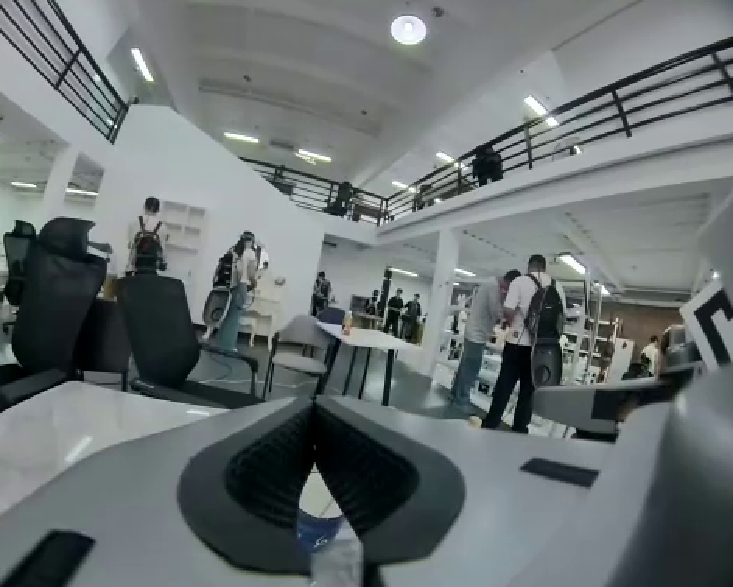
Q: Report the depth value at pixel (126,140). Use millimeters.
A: around 2047 millimeters
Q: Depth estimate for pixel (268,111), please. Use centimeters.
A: around 508.8 centimeters
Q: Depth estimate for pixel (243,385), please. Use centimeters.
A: around 191.1 centimeters
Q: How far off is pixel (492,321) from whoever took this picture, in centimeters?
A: around 237.4 centimeters
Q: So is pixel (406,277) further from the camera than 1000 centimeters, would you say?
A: no
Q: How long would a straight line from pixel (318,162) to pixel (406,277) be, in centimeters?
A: around 487.1 centimeters
